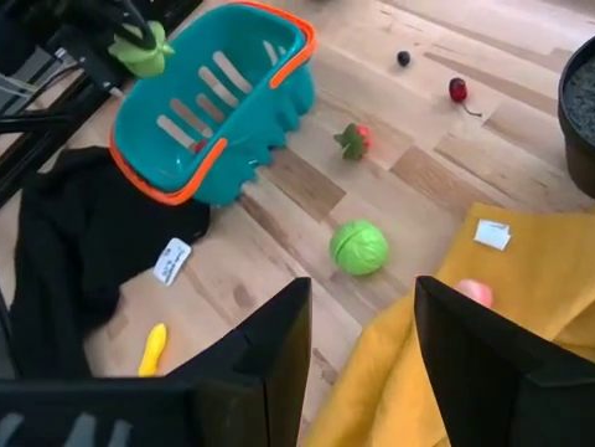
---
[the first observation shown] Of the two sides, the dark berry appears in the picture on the right.
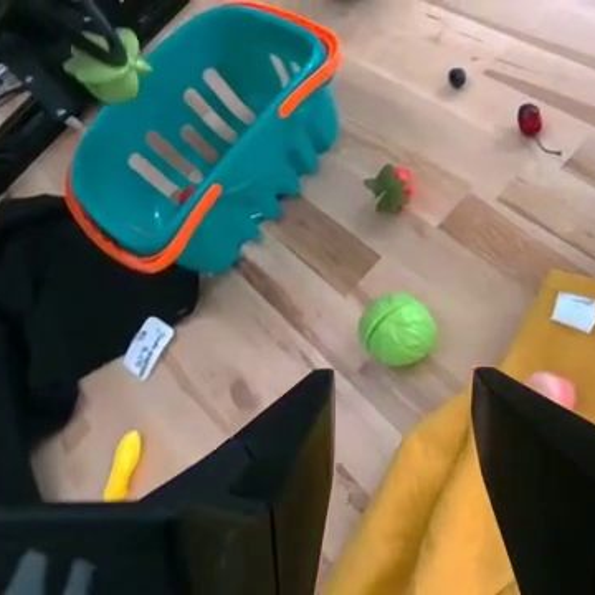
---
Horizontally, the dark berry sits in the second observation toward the right.
